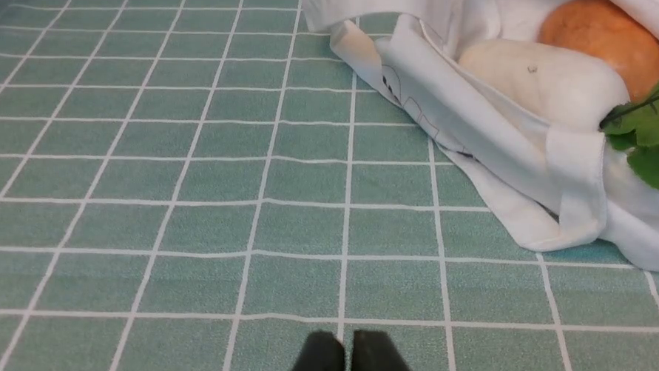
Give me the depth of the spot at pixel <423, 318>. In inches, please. 11.4 in
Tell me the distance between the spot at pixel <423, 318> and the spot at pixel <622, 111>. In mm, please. 133 mm
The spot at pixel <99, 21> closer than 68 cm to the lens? yes
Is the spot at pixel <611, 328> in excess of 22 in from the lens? no
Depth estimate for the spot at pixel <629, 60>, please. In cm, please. 36.2 cm
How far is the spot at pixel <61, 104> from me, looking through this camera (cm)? 42.0 cm
